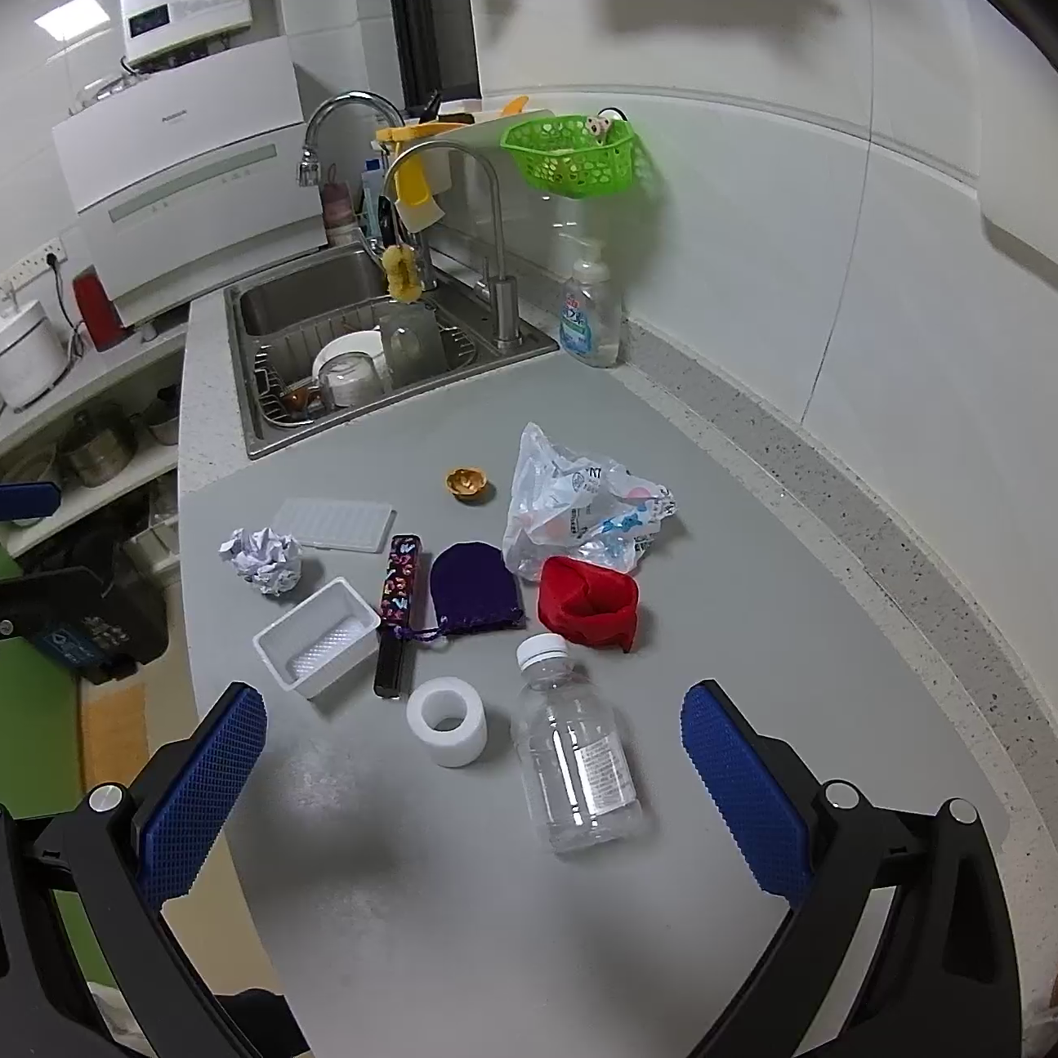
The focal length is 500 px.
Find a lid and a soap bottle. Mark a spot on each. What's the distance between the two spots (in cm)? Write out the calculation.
Lid: pixel (544, 646), depth ≈ 29.3 cm
Soap bottle: pixel (594, 310), depth ≈ 51.0 cm
Difference across the image ≈ 34.2 cm
Depth difference = 51.0 - 29.3 = 21.7 cm
Straight-line distance = √(difference across the image² + depth difference²) = √(34.2² + 21.7²) = 40.5 cm
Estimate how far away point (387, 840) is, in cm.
26.5
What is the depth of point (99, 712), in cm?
119.9
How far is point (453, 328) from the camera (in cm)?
66.9
